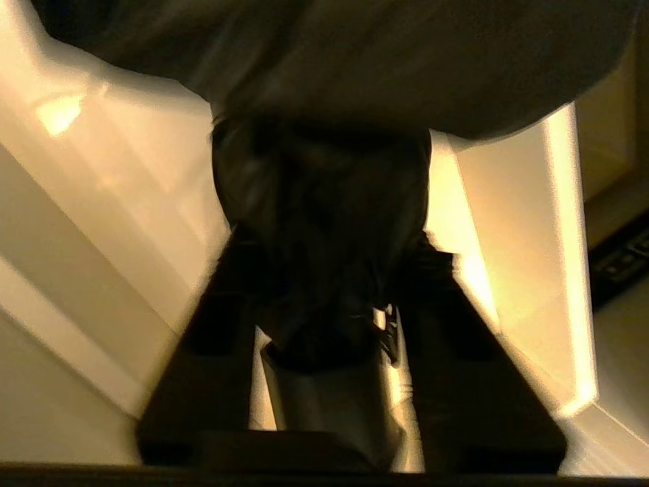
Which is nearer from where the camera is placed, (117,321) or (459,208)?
(117,321)

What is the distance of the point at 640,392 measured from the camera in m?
0.27

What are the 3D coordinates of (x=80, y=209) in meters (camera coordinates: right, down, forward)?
(-0.104, -0.015, 0.176)

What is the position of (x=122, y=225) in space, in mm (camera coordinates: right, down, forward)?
(-90, -8, 187)

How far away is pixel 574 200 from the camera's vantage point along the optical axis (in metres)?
0.19

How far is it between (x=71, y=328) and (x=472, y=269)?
0.23 metres

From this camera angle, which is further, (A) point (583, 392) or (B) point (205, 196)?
(A) point (583, 392)

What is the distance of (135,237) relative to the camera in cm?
19.1

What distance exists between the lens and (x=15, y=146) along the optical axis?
15.7 cm

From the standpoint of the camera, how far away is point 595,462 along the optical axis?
0.29 m

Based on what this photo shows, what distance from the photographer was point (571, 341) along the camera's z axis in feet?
0.79

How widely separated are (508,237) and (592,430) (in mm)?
149

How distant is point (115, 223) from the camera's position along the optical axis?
7.27 inches

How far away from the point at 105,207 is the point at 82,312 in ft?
0.15

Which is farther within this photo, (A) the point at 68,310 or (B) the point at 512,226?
(B) the point at 512,226

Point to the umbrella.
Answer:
(324, 223)

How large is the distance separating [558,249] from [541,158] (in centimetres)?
4.6

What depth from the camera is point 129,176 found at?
7.02 inches
